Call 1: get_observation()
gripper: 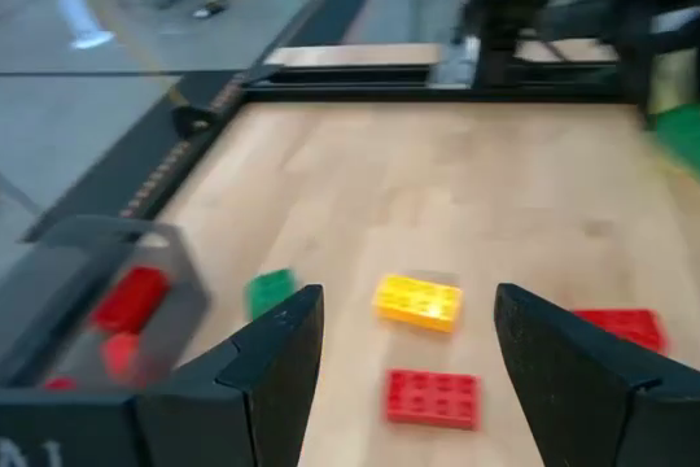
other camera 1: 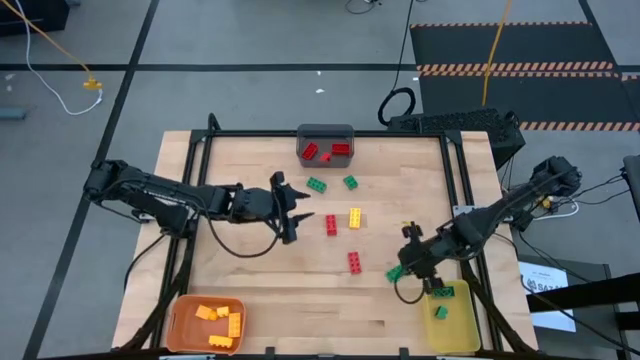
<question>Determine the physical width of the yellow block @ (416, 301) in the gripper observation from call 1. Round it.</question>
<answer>0.04 meters.</answer>
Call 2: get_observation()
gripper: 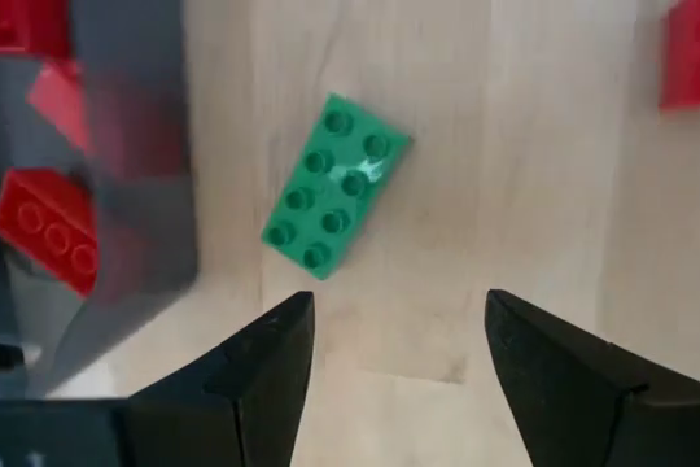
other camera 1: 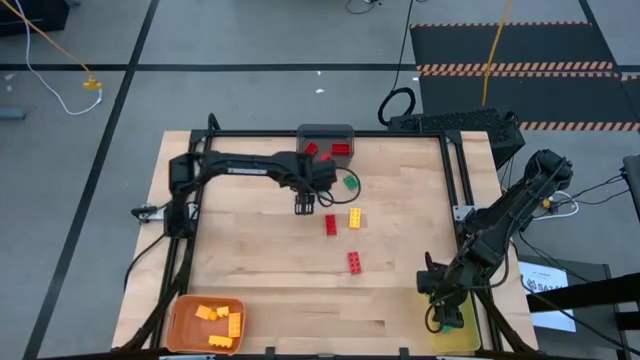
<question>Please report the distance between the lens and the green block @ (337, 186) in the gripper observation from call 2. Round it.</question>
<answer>0.15 meters.</answer>
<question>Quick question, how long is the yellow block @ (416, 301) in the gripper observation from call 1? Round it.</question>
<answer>0.07 meters.</answer>
